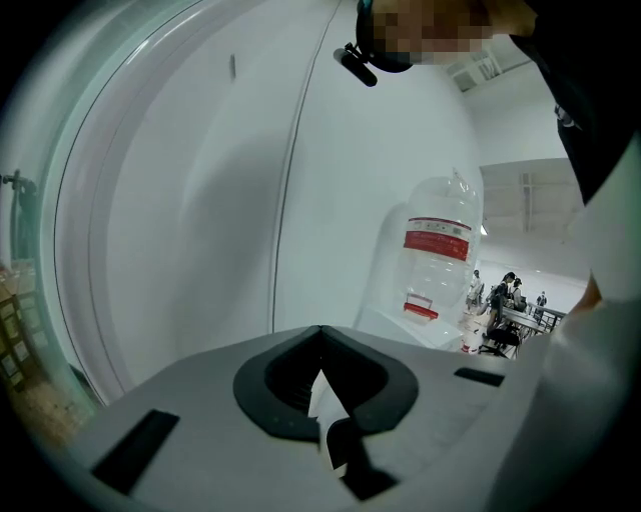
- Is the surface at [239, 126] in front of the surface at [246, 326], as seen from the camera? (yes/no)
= yes
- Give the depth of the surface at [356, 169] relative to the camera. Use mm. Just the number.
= 419
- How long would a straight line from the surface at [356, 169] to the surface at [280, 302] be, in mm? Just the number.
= 455
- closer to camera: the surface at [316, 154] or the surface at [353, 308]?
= surface at [316, 154]
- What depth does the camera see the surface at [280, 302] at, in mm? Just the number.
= 412
